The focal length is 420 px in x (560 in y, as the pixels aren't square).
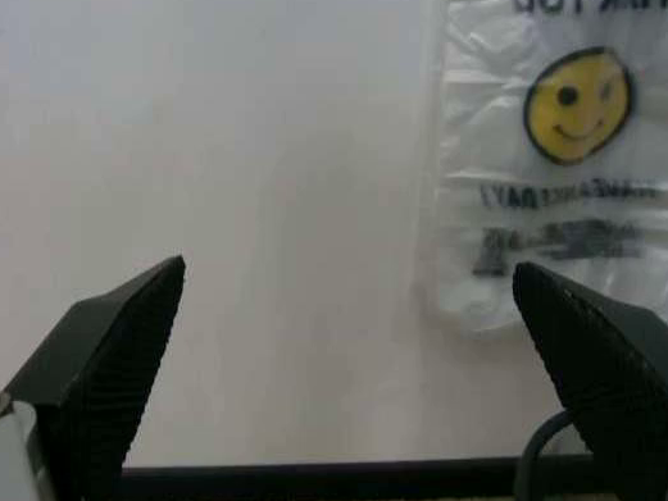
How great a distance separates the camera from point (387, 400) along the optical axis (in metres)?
0.614

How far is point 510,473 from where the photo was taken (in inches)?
25.93

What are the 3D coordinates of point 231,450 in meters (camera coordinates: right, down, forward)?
(-0.162, 0.237, 0.639)

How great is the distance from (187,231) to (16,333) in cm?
29.2

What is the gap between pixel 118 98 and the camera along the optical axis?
19.21 inches

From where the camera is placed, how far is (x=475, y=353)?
1.956 ft

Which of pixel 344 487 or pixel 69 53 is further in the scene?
pixel 344 487

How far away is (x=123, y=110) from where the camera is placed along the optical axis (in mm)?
492

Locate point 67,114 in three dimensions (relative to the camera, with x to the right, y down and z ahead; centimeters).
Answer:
(-32.4, -12.4, 49.1)

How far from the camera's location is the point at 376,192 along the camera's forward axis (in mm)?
527

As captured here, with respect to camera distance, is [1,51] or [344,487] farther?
[344,487]

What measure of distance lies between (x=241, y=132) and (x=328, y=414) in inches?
13.04

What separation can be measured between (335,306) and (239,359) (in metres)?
0.152

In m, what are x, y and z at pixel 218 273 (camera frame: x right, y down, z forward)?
(-0.155, 0.024, 0.551)

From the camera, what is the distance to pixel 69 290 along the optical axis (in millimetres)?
553

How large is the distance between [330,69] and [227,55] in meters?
0.119

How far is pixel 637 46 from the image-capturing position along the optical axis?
0.461 m

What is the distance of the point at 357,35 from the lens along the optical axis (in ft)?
1.567

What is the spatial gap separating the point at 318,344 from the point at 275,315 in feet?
0.226

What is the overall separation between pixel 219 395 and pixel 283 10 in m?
0.404
